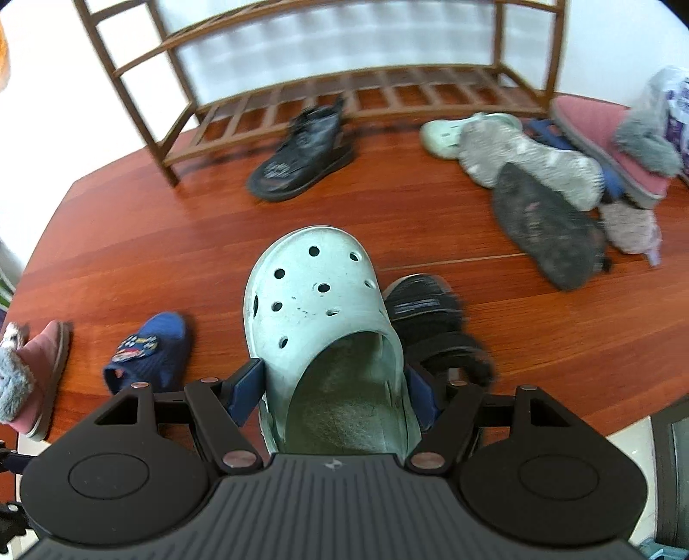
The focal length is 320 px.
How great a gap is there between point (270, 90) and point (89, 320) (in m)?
0.544

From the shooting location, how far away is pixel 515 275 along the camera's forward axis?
315mm

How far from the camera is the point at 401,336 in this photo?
0.251 meters

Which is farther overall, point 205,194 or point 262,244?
point 205,194

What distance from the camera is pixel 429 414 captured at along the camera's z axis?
92mm

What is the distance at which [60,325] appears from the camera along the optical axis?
0.353 metres

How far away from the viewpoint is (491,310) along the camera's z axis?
29.9 cm

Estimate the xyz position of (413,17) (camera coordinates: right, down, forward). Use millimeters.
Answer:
(153, -530, 448)

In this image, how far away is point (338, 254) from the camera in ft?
0.511

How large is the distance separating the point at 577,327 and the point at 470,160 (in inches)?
9.89

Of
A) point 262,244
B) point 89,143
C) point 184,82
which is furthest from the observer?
point 89,143

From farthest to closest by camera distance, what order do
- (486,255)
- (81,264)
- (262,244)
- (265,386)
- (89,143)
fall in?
(89,143) → (81,264) → (262,244) → (486,255) → (265,386)

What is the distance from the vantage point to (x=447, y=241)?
0.353 m

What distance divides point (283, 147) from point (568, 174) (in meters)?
0.383

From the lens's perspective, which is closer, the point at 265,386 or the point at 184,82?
the point at 265,386

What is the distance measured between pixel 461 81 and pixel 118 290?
69.3cm

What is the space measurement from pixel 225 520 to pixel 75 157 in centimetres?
101.8

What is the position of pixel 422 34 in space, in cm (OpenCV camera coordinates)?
(17.6, -51.1, 48.0)

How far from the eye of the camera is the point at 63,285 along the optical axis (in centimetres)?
44.0

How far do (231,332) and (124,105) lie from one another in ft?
1.292

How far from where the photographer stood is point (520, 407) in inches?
2.84

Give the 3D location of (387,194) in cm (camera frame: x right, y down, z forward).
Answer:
(6.8, -12.2, 40.6)

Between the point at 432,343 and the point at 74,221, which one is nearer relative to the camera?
the point at 432,343
